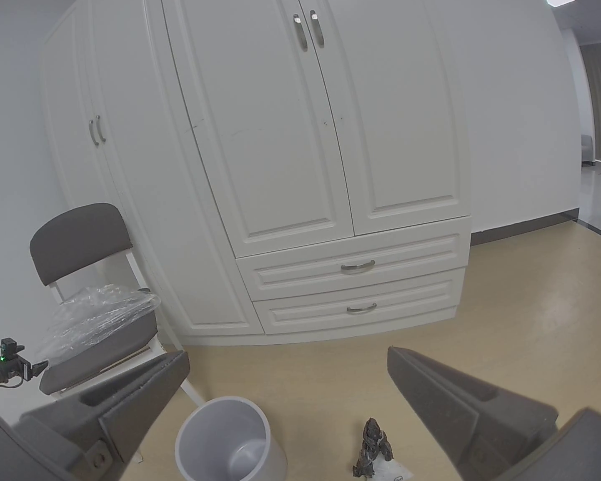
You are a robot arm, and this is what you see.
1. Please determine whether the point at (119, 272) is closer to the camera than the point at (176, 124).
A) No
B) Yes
A)
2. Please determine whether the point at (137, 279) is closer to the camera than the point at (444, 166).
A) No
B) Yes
A)
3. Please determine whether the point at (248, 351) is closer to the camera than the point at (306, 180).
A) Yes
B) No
B)
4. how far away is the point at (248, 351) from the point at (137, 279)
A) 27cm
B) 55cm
B)
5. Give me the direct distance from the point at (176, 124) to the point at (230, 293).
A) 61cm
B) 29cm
A)
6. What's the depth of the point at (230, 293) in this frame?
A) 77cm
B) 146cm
A)
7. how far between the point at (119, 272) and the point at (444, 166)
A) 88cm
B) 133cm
B)
